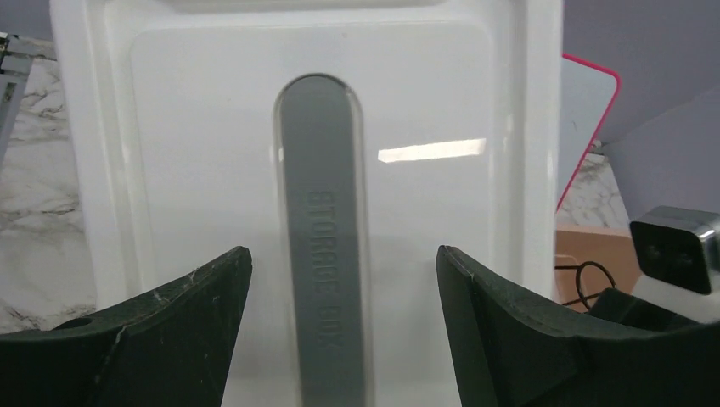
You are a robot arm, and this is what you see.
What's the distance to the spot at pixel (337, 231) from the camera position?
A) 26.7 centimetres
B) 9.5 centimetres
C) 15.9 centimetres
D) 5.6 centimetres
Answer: C
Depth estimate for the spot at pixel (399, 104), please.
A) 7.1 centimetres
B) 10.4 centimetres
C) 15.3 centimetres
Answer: C
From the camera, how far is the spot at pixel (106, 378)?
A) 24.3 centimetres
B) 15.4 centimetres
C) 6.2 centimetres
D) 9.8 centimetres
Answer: C
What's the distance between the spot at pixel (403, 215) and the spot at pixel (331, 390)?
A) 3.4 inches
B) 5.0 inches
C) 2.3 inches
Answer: A
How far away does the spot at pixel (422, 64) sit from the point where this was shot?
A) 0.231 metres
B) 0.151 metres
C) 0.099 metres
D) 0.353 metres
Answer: B
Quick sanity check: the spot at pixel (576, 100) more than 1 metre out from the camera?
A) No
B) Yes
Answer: A
